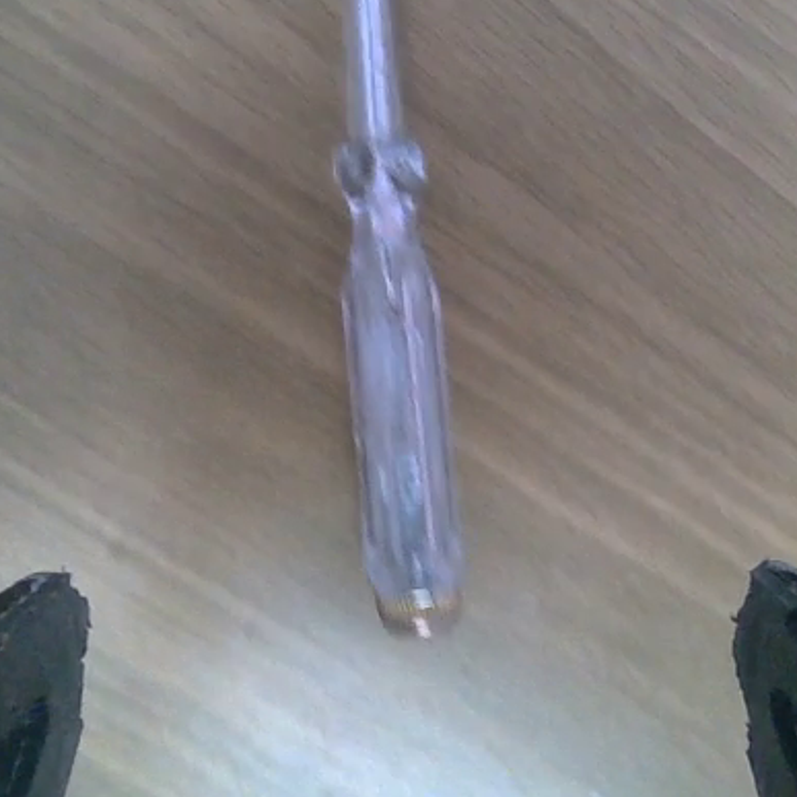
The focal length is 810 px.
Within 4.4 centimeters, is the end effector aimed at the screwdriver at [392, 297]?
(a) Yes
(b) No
(a) Yes

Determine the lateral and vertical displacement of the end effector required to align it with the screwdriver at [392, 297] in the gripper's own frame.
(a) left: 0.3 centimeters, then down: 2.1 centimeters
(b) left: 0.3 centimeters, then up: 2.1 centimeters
(b) left: 0.3 centimeters, then up: 2.1 centimeters

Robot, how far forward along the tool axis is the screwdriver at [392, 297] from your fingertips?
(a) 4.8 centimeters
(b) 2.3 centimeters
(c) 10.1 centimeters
(a) 4.8 centimeters

